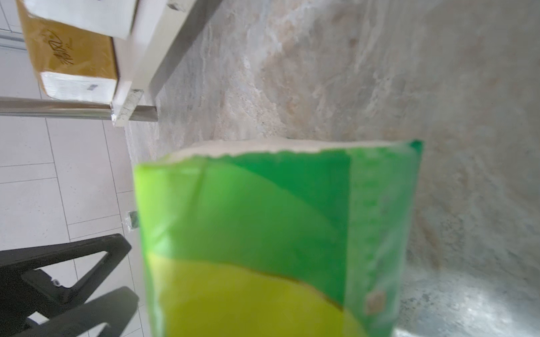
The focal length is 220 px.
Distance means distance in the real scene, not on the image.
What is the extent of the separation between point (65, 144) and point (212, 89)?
2.144 feet

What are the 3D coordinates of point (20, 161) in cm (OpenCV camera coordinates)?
(-64.9, -1.7, 59.1)

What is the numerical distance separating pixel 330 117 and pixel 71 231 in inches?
30.95

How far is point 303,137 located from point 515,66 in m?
0.104

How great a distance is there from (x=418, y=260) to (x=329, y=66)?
11.4 centimetres

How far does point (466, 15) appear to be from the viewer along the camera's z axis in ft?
0.303

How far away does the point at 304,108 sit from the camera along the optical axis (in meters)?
0.159

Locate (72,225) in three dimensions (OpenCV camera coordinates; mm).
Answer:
(-555, 149, 627)

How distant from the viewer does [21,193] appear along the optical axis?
58.1 cm

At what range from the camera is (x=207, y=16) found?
0.795ft

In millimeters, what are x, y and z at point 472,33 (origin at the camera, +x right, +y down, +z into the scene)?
(80, -50, 91)

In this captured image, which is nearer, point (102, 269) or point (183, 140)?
point (102, 269)

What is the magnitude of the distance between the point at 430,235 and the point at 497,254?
0.024 metres

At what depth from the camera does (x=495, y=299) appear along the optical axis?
0.300ft

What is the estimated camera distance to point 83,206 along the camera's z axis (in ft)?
2.125

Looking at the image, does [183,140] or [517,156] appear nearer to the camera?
[517,156]

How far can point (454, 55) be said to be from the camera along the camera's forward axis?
3.78 inches

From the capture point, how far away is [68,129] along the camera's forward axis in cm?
66.0

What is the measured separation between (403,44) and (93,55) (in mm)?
333

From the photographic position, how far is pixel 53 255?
167mm

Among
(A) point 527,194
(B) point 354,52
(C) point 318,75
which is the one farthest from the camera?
(C) point 318,75

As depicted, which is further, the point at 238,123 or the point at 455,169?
the point at 238,123

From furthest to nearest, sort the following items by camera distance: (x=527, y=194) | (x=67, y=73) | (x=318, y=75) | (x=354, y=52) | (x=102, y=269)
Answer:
(x=67, y=73) → (x=102, y=269) → (x=318, y=75) → (x=354, y=52) → (x=527, y=194)
